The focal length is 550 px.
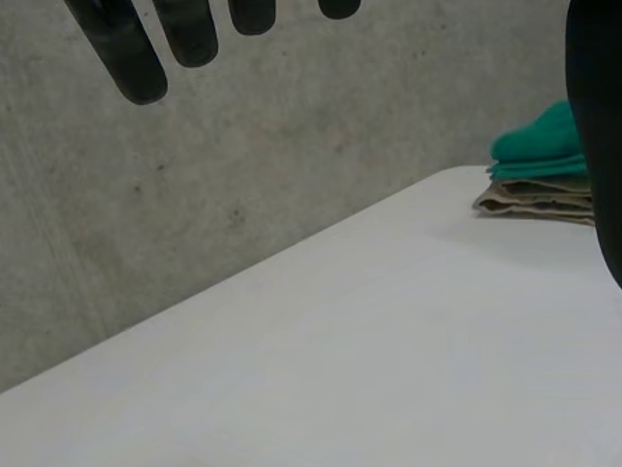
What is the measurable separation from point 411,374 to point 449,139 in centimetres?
66.8

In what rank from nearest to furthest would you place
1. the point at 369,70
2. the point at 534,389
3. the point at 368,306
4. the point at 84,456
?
1. the point at 534,389
2. the point at 84,456
3. the point at 368,306
4. the point at 369,70

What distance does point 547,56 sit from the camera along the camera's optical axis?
116.4 cm

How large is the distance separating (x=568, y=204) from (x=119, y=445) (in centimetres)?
50.0

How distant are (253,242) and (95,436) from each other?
0.357m

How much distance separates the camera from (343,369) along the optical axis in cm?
45.2

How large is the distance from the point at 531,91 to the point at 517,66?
0.071 metres

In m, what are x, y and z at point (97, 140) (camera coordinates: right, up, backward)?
(-0.242, 0.106, -0.643)

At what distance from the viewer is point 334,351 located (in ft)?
1.592

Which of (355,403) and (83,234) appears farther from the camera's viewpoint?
(83,234)

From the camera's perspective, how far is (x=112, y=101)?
2.127ft

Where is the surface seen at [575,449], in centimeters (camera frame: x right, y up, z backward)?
(15.1, -12.4, -30.3)

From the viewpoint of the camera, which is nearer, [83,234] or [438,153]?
[83,234]

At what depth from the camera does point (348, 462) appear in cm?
35.0

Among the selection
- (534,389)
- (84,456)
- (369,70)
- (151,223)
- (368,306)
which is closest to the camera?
(534,389)

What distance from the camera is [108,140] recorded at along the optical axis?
2.131 feet

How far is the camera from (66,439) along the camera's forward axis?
18.87 inches

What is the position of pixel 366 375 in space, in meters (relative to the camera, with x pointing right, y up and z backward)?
(0.045, -0.113, -0.435)

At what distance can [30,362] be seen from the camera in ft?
2.052

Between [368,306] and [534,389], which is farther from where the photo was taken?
[368,306]

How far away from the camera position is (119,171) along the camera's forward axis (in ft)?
2.167

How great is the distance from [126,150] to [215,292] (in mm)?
205

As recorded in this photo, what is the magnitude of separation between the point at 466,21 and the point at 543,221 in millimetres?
541
